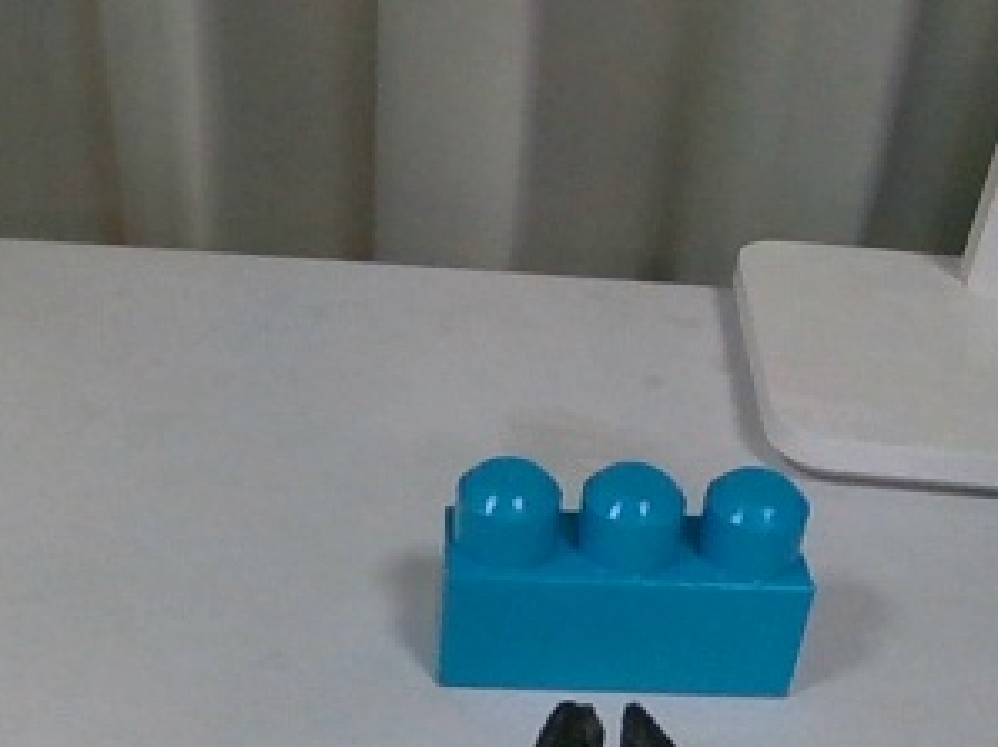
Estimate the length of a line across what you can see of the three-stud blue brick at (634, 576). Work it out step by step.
Actual size ≈ 9.4 cm
Edge pixels: (446, 569), (811, 583)
Size in the image = √((811 − 446)² + (583 − 569)²) = 365 px
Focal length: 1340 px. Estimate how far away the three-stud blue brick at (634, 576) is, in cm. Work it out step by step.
Distance = focal length × actual size ÷ size in the image = 1340 × 9.4 ÷ 365 = 34.5 cm
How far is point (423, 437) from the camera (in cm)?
47.5
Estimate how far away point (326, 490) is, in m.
0.441
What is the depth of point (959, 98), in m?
0.607
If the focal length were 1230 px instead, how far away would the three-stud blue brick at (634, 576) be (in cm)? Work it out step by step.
Distance = focal length × actual size ÷ size in the image = 1230 × 9.4 ÷ 365 = 31.7 cm
